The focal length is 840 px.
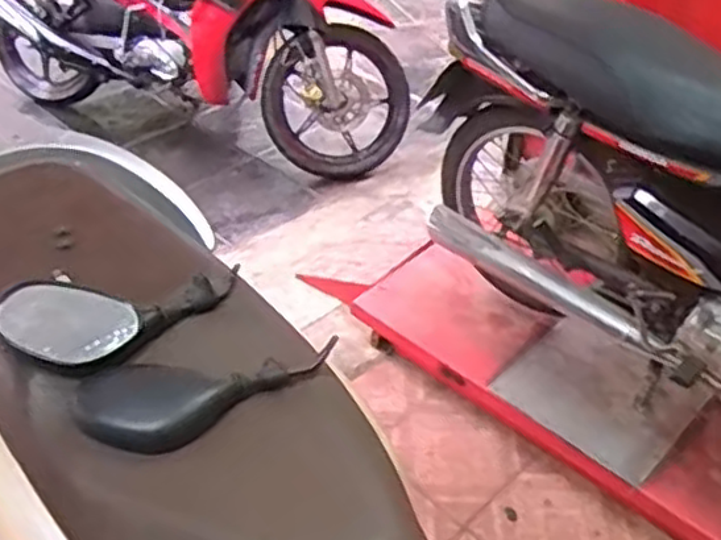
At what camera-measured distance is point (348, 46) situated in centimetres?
285.6

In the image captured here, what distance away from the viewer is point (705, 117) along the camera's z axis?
149.4 centimetres

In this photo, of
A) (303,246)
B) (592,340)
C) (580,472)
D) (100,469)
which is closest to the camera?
(100,469)

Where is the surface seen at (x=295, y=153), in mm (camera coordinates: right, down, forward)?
(-225, -406, 2935)

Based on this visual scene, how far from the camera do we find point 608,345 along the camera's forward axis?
6.628 feet

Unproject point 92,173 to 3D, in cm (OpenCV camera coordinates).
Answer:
(-33.6, -12.2, 106.3)

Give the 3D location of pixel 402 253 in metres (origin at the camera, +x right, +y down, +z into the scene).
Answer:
(0.119, -0.046, 2.362)

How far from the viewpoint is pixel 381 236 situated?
2441mm

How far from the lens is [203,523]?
79.3 centimetres

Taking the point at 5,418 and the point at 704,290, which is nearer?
the point at 5,418

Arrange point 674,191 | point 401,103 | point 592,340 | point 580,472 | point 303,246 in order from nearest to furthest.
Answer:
point 674,191, point 580,472, point 592,340, point 303,246, point 401,103

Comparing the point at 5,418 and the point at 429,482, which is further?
the point at 429,482

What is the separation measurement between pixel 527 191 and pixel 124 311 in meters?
1.186

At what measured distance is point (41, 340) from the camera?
0.822 meters

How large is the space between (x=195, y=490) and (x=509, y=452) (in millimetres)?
1258

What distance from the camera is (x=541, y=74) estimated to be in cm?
165.3

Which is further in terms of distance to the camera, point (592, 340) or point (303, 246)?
point (303, 246)

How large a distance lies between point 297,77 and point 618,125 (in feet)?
4.877

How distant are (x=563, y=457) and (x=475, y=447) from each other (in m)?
0.203

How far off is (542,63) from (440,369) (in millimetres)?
773

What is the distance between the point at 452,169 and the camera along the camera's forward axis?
79.34 inches

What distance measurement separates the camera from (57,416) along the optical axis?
0.827 m

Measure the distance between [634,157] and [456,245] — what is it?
1.720ft
